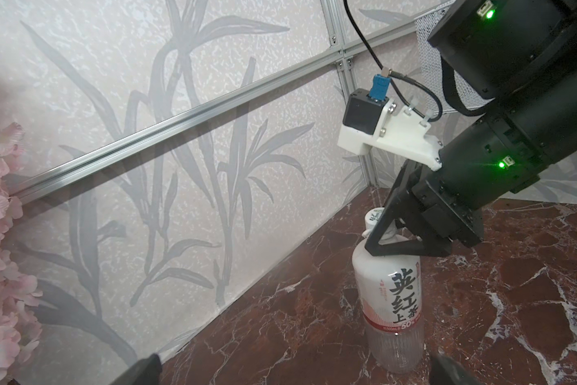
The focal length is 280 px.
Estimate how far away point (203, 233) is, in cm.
63.5
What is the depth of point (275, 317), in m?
0.562
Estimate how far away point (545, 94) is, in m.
0.180
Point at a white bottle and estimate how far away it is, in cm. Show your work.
Location: (388, 275)
Endpoints: (359, 296), (420, 284)
Size in pixels = √((420 − 359)² + (296 − 284)²) = 62 px
Actual size ≈ 7.0 cm
Distance = focal length × actual size ÷ size in pixels = 280 × 7.0 ÷ 62 = 31.6 cm
